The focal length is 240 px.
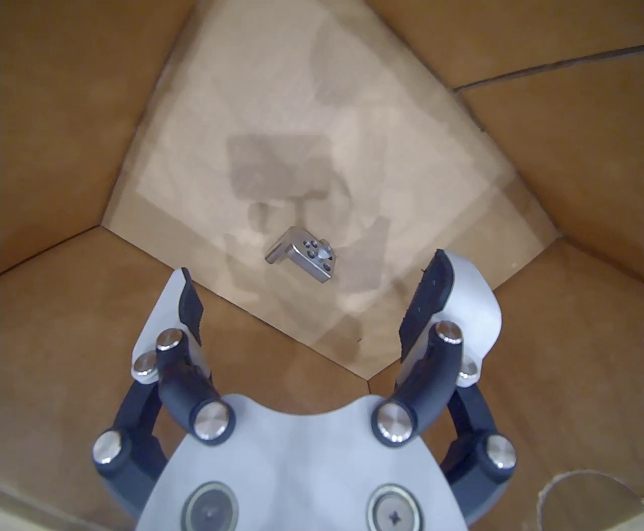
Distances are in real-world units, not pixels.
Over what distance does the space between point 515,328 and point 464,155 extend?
13.2 centimetres

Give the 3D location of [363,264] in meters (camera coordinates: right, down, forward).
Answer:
(0.040, 0.007, 0.192)

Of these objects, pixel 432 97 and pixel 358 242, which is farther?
pixel 358 242

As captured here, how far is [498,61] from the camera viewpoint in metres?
0.089

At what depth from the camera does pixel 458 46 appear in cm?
9.9

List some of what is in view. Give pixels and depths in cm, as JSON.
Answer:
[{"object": "L-shaped metal bracket", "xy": [303, 254], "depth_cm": 16.4}]

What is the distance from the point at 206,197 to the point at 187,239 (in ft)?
0.125

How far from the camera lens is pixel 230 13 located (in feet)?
0.394

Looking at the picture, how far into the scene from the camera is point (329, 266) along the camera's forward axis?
17.1 cm

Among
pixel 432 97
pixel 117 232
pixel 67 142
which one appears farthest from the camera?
pixel 117 232

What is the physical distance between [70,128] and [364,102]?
0.157 metres

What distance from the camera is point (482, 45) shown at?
0.088 m

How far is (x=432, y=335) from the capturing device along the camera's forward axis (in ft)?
0.250

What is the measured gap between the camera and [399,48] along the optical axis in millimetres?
127

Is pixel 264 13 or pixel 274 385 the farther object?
pixel 274 385

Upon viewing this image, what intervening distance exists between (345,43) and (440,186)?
10.6cm

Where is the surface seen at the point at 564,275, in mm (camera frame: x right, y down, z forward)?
(187, 14, 162)

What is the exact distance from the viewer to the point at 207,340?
17.4 centimetres
